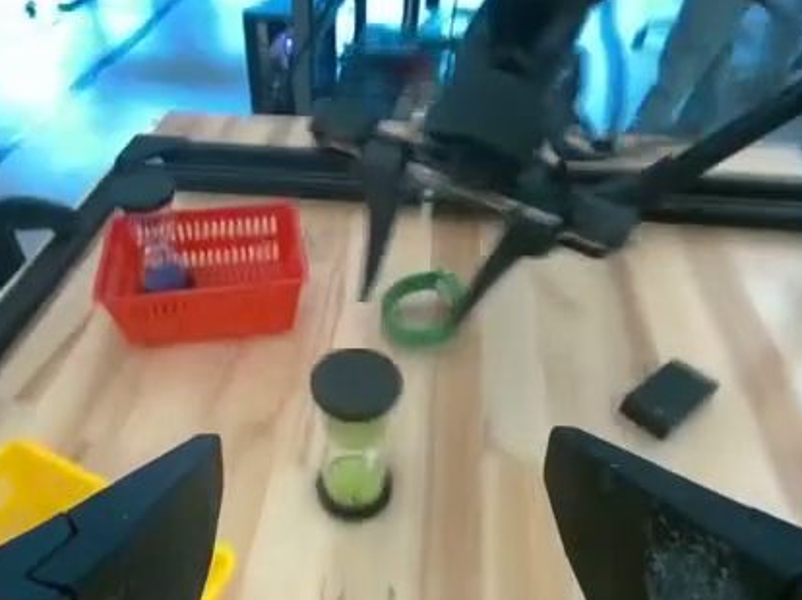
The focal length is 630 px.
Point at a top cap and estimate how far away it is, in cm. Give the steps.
Pixel: (355, 378)
Edge pixels: (310, 385), (401, 385)
Size in pixels = 401 - 310 = 91 px
Actual size ~ 4.6 cm
Depth = focal length * actual size / size in pixels = 630 * 4.6 / 91 = 31.8 cm
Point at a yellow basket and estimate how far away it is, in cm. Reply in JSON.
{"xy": [28, 484], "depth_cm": 35.3}
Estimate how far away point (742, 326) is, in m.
0.490
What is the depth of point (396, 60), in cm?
274.6
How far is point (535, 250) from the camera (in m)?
0.336
